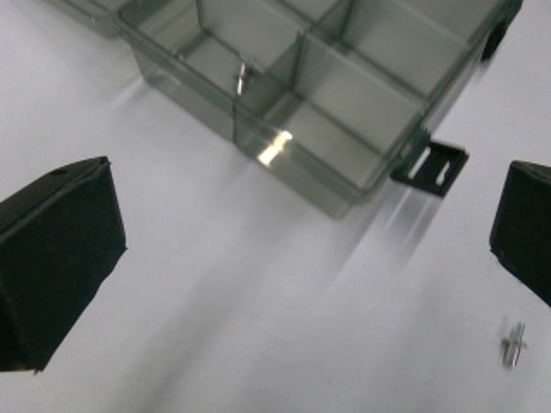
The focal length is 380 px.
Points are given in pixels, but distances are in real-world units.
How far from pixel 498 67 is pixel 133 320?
24.9 cm

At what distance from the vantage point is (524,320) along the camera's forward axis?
0.574 ft

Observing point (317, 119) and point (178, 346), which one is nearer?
point (178, 346)

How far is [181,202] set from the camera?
0.18 meters

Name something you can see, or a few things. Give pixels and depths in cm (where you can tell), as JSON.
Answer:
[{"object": "clear compartment box", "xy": [326, 95]}, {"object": "tiny metal pin", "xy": [513, 343], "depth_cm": 17.0}]

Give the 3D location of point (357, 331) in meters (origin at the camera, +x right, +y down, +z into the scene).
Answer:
(0.036, 0.055, 0.164)

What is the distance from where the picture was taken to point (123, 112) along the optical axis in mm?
189

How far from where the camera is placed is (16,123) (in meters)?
0.18

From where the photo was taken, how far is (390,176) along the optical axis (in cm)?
16.5

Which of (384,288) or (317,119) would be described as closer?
(384,288)

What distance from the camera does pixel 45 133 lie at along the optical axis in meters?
0.18

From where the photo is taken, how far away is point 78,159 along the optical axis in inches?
6.98

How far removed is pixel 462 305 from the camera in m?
0.17

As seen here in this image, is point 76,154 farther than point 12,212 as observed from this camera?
Yes

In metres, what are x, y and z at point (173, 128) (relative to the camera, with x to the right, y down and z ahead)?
(-0.051, -0.039, 0.189)

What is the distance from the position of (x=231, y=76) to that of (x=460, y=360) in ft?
0.59

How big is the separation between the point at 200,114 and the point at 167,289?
85 mm

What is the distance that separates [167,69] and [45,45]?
8.7cm
